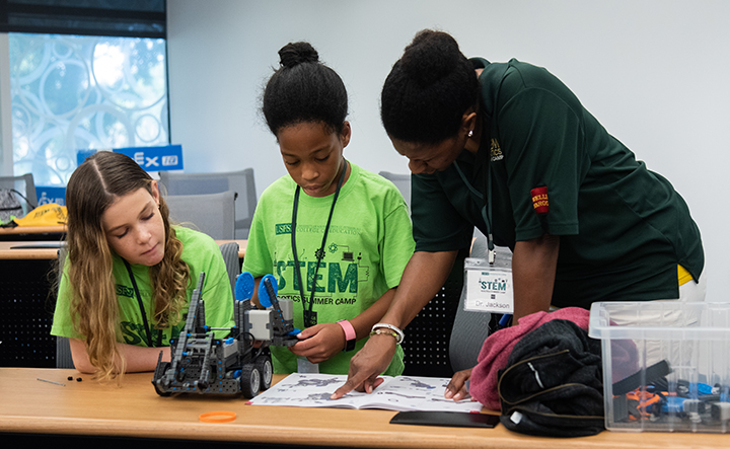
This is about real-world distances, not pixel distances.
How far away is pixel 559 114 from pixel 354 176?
2.06 ft

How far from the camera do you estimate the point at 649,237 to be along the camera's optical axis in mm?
1166

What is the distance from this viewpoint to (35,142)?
6.15 metres

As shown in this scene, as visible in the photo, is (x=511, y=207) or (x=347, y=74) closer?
(x=511, y=207)

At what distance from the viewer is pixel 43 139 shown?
618cm

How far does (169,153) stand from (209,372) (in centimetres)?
518

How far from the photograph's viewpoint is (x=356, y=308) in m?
1.48

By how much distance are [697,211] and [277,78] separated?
3884 millimetres

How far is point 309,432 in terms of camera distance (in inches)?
36.7

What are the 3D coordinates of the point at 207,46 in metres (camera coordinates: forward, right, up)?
(6.21, -1.68, 1.90)

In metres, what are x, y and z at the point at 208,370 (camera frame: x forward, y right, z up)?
(1.10, -0.29, -0.27)

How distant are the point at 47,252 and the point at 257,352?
167 centimetres

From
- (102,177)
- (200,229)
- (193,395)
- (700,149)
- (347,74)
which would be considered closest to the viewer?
(193,395)

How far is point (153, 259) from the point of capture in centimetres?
140

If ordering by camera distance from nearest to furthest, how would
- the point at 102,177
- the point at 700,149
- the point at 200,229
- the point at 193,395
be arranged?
the point at 193,395
the point at 102,177
the point at 200,229
the point at 700,149

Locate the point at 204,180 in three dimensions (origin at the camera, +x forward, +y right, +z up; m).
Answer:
(4.41, -1.22, 0.33)

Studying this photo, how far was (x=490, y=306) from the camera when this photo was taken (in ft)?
4.46

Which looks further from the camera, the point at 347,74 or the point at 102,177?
the point at 347,74

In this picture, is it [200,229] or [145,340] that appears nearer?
[145,340]

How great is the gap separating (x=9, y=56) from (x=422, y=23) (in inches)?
167

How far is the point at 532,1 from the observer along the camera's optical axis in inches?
188

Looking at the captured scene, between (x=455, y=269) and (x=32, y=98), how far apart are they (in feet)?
18.8

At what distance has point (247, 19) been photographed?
598cm
